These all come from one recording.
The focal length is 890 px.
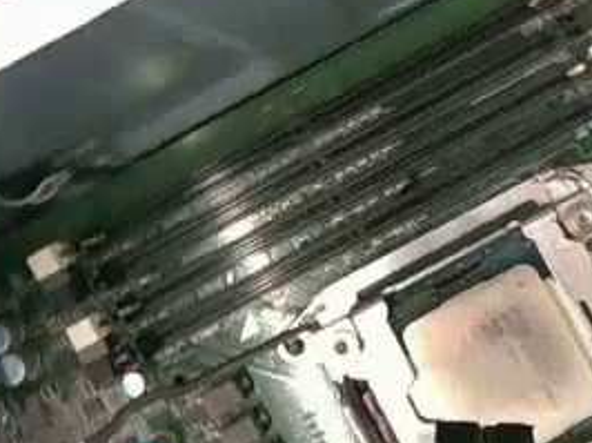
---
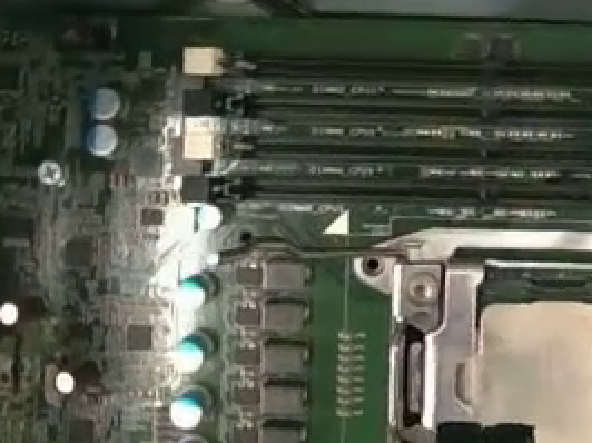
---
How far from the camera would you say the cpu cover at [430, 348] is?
Approximately 22.0 centimeters
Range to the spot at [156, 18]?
Approximately 22.9 centimeters
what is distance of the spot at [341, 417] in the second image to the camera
Approximately 23.1 centimeters
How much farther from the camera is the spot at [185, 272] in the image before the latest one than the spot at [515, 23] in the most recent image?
3.3 centimeters
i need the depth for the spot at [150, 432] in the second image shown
Approximately 23.8 centimeters
